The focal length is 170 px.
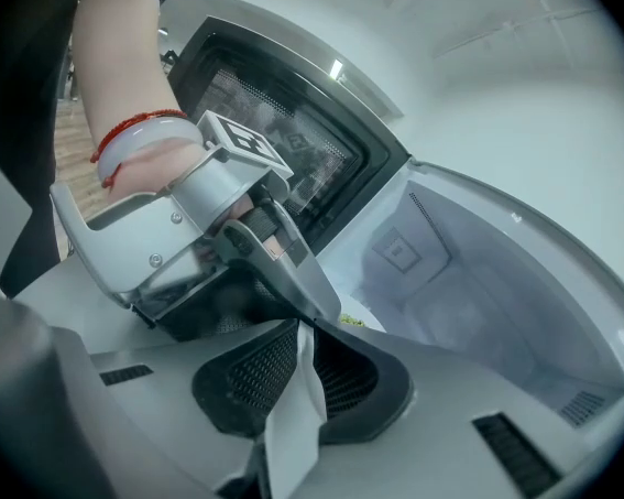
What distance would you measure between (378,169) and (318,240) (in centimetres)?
13.0

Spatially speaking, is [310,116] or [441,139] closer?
[310,116]

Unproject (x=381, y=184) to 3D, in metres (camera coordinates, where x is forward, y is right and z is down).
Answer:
(0.205, 0.094, -0.086)

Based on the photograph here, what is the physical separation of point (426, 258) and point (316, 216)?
0.262 meters

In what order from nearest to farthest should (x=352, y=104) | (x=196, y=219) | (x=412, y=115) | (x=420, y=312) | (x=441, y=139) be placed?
1. (x=196, y=219)
2. (x=352, y=104)
3. (x=420, y=312)
4. (x=441, y=139)
5. (x=412, y=115)

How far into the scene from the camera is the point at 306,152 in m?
0.196

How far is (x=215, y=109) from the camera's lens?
6.12 inches

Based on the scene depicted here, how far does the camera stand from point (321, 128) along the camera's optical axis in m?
0.177

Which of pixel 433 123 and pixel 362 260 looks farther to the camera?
pixel 433 123

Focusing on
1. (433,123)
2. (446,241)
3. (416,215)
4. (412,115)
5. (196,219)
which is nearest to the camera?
(196,219)

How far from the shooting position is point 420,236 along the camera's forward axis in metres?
0.272

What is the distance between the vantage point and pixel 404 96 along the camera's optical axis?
4.701 ft

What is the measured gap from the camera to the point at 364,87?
1974 mm

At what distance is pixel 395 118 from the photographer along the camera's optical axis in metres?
1.751

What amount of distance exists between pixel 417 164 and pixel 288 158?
17.2 cm

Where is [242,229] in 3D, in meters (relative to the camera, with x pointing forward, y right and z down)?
(0.098, -0.043, -0.012)

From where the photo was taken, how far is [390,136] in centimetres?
17.1

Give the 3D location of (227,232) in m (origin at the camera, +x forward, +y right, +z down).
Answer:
(0.097, -0.053, -0.010)

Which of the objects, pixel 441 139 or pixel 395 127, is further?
pixel 395 127

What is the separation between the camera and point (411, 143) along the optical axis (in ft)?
5.013

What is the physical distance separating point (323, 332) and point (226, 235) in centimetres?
8.0

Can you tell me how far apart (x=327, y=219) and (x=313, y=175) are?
6.5 cm

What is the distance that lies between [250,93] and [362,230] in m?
0.240
